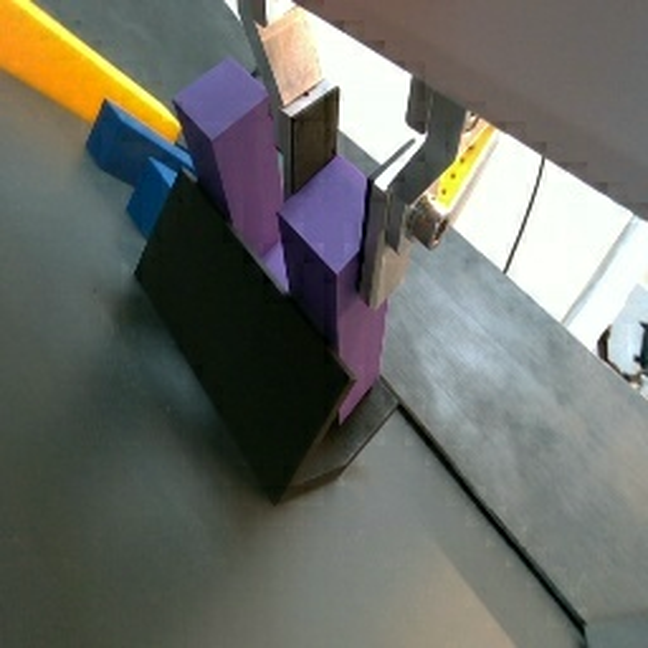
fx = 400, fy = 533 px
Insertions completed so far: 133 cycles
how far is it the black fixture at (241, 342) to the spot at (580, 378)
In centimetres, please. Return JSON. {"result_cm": 37.2}
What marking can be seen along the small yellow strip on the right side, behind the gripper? a row of dark dots
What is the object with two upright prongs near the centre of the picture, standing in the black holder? a purple U-shaped block
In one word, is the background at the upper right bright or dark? Bright
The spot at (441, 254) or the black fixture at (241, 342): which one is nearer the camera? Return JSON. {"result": "black fixture at (241, 342)"}
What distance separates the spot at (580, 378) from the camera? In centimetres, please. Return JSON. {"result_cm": 39.1}
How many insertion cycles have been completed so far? So far, 133 cycles have been completed.
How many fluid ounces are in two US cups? 16 fluid ounces
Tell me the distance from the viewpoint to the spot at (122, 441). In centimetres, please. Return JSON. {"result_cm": 12.3}
